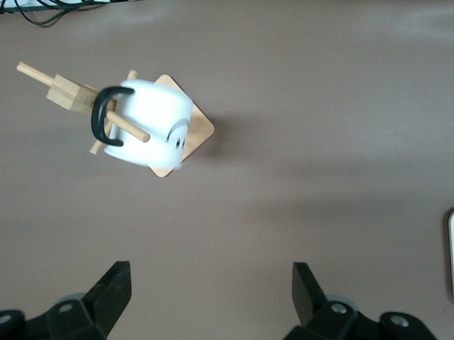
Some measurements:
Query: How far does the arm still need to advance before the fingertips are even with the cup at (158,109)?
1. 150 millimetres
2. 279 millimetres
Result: 1.
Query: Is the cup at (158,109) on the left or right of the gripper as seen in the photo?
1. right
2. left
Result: 2.
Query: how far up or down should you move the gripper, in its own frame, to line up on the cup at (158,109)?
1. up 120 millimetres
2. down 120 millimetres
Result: 1.
